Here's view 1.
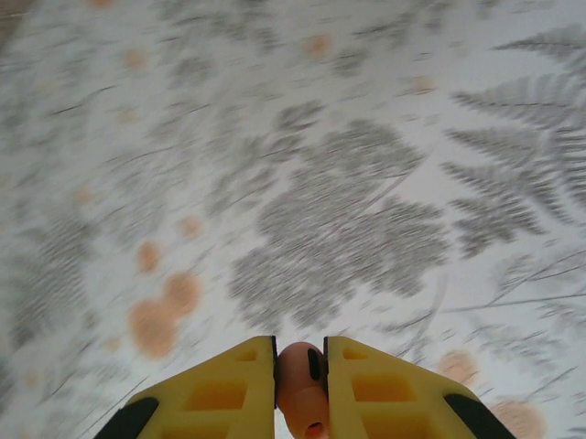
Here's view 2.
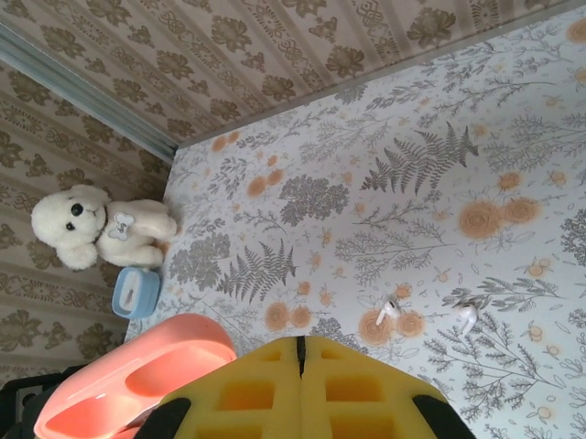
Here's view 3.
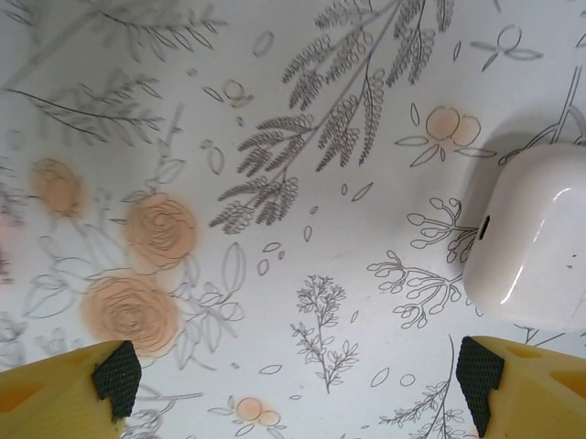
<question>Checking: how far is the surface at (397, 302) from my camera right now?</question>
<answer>135 mm</answer>
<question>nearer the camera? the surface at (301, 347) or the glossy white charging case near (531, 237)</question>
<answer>the glossy white charging case near (531, 237)</answer>
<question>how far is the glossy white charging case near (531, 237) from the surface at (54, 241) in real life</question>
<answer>164 mm</answer>
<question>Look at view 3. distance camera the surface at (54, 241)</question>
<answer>134 mm</answer>
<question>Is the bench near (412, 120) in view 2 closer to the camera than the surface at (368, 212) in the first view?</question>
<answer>no</answer>
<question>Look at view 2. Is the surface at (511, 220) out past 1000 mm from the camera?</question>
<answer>no</answer>
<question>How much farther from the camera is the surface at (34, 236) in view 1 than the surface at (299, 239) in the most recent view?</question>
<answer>183 mm</answer>
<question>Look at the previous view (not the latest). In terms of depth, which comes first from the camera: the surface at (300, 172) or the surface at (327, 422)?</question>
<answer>the surface at (327, 422)</answer>
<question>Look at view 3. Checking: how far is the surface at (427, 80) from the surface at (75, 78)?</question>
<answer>112 mm</answer>
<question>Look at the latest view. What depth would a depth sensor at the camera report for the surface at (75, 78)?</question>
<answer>115 mm</answer>
